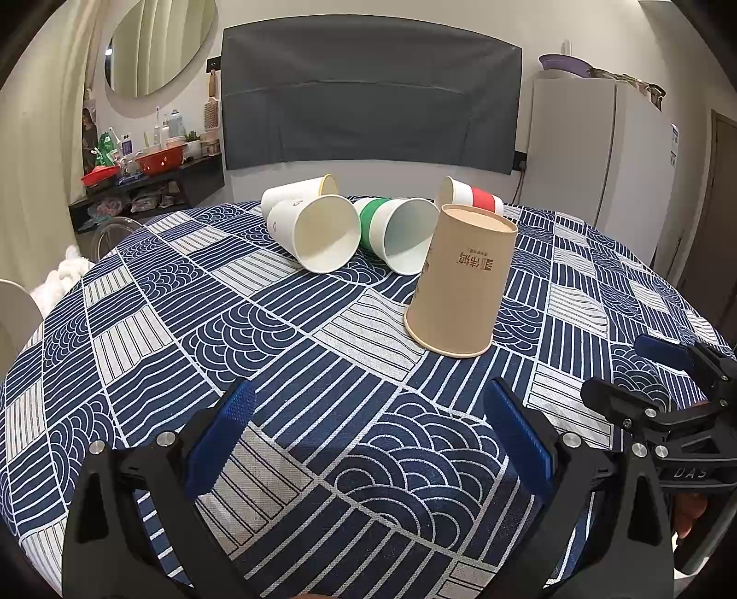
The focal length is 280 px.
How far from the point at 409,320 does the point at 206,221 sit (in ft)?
1.26

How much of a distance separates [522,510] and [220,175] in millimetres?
1166

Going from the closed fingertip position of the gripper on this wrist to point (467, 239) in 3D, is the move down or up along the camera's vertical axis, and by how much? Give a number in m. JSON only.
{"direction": "up", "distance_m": 0.068}

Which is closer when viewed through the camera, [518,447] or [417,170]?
[518,447]

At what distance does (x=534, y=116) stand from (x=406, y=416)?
1.27m

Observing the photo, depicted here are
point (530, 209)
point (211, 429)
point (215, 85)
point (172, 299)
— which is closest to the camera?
point (211, 429)

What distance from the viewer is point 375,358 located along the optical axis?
181 millimetres

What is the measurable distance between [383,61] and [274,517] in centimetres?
113.7

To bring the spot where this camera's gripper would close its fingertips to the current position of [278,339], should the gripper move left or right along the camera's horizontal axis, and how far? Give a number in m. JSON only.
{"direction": "left", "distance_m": 0.062}

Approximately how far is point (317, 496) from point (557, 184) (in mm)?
1151

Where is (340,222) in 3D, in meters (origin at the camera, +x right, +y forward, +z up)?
(-0.026, 0.269, 0.076)

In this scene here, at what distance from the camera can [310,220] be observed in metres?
0.24

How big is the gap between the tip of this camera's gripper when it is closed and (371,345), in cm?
6.0

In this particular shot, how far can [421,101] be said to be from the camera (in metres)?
0.83

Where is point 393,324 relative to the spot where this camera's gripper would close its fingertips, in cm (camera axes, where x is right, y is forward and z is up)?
(2.0, 7.9, 1.7)

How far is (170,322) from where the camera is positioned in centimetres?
19.6

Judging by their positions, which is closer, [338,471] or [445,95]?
[338,471]

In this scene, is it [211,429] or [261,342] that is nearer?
[211,429]

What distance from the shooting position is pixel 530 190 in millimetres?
988

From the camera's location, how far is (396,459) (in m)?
0.12

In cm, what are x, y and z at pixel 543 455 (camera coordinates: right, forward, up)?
(5.0, 6.0, -4.4)

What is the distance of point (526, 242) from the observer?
37.2 centimetres

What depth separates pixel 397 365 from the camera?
6.94 inches

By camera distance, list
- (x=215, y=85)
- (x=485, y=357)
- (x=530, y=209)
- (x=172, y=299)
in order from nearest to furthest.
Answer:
(x=485, y=357), (x=172, y=299), (x=530, y=209), (x=215, y=85)

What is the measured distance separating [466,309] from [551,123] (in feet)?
3.67

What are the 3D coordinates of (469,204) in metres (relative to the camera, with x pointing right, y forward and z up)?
(0.138, 0.353, 0.130)

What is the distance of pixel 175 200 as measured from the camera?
28.16 inches
